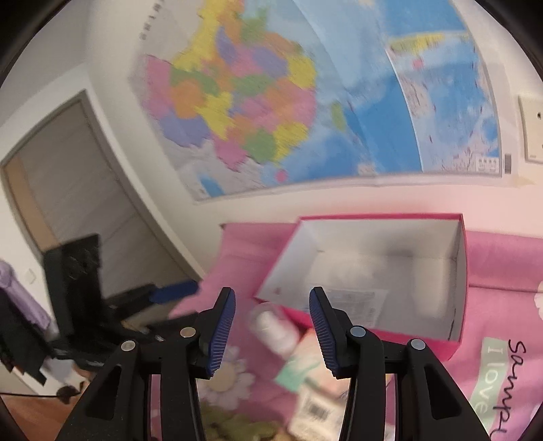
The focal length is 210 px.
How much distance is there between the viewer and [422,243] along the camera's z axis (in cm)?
26.2

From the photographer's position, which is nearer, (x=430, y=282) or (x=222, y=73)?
(x=430, y=282)

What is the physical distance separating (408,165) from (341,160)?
0.362ft

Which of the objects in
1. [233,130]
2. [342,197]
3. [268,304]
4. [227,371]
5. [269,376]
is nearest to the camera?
[268,304]

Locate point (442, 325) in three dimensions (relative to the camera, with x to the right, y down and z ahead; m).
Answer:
(0.226, 0.115, 0.192)

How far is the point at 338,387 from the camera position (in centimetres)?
17.2

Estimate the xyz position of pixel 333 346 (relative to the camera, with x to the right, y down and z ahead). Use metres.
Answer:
(0.024, 0.042, 0.072)

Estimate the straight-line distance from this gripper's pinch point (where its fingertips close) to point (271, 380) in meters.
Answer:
0.219

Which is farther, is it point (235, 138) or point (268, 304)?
point (235, 138)

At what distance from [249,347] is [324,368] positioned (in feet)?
0.555

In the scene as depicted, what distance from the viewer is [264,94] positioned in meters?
0.297

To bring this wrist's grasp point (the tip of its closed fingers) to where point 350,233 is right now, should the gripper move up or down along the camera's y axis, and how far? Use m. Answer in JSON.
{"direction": "up", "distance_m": 0.047}

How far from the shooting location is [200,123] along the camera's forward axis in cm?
45.0

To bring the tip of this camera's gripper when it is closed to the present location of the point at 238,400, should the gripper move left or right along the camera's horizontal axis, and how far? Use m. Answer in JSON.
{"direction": "left", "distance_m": 0.055}

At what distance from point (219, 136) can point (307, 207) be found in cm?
26.9

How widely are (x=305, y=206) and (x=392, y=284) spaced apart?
23.9 cm

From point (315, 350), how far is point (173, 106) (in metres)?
0.655

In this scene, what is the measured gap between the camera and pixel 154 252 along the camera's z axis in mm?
1320

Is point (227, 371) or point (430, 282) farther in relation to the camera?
point (227, 371)

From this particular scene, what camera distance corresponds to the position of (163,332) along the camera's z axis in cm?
12.8

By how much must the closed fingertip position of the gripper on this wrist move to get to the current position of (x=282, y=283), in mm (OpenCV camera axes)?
(15, 38, 220)

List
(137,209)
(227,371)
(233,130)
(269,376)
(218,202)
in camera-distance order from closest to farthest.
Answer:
(269,376)
(227,371)
(233,130)
(218,202)
(137,209)

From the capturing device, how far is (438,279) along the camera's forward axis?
24.1 centimetres

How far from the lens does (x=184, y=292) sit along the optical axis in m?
0.201

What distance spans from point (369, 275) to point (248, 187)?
35.1 cm

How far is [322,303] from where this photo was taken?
3.89 inches

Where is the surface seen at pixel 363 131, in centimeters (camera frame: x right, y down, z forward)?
(12.9, -15.4, 25.0)
